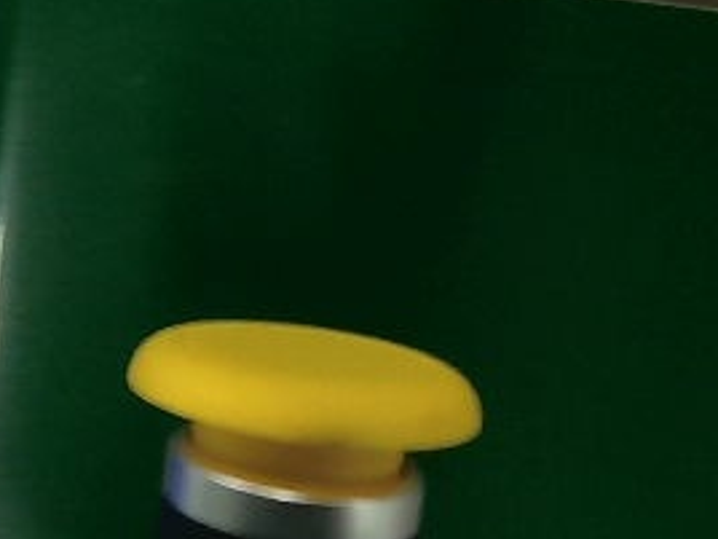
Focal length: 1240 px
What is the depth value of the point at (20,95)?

It's 275 millimeters away.

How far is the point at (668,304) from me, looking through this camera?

Its depth is about 309 millimeters.

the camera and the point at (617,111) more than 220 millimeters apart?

yes

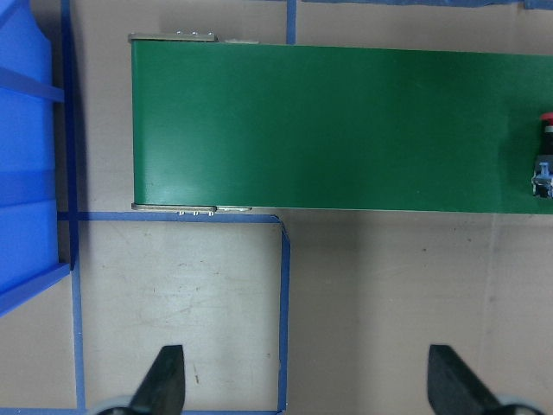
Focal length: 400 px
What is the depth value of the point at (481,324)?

It's 479 millimeters away.

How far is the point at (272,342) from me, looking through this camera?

Its depth is about 475 millimeters.

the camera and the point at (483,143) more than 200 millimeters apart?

yes

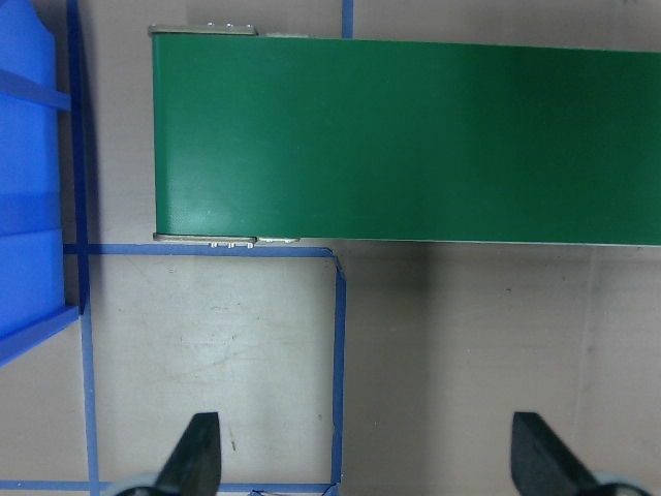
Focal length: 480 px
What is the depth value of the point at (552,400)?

It's 477 millimeters away.

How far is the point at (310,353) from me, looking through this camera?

Its depth is about 463 millimeters.

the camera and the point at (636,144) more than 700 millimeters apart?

no

